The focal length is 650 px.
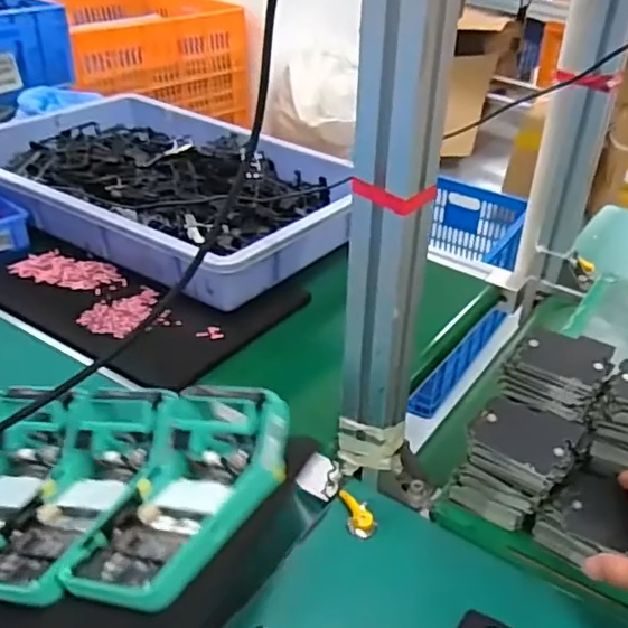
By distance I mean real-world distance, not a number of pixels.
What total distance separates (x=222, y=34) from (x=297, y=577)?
175.1cm

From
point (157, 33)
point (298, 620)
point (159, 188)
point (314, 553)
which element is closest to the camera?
point (298, 620)

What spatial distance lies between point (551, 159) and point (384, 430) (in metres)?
0.455

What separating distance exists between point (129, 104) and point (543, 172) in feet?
2.510

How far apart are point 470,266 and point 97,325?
496 millimetres

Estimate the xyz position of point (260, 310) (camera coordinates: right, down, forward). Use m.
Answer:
(-0.062, 0.000, 0.821)

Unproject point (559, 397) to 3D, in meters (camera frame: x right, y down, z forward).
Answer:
(0.186, 0.064, 0.467)

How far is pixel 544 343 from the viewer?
0.502 m

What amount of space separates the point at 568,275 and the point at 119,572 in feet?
2.201

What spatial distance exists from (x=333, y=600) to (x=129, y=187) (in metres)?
0.655

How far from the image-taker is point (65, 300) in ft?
2.694

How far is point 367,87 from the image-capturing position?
15.12 inches

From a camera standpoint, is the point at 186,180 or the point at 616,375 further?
the point at 186,180

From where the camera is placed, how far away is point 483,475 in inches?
18.58

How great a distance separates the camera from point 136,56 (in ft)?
5.743

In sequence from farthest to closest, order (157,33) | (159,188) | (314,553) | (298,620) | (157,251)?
1. (157,33)
2. (159,188)
3. (157,251)
4. (314,553)
5. (298,620)

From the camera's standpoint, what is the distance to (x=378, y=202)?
409 mm

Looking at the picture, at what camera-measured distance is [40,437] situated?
1.741 ft

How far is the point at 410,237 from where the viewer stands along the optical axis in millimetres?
426

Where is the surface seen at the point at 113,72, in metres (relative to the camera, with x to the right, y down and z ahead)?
(-0.473, -0.577, 1.723)

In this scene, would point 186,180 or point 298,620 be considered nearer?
point 298,620

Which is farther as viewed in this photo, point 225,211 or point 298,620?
point 225,211

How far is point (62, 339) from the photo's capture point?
760 millimetres
